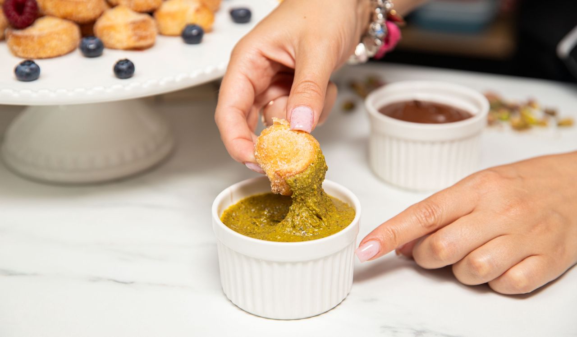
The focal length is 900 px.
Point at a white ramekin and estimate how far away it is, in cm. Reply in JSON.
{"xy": [284, 262], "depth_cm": 51.7}
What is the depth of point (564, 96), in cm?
84.1
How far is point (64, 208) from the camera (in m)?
0.659
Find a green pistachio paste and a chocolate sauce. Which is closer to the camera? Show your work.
Green pistachio paste: pixel (292, 210), depth ≈ 54.3 cm
Chocolate sauce: pixel (424, 112), depth ≈ 68.9 cm
Compare the depths: 54.3 < 68.9
Closer to the camera: green pistachio paste
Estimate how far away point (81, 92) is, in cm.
58.3
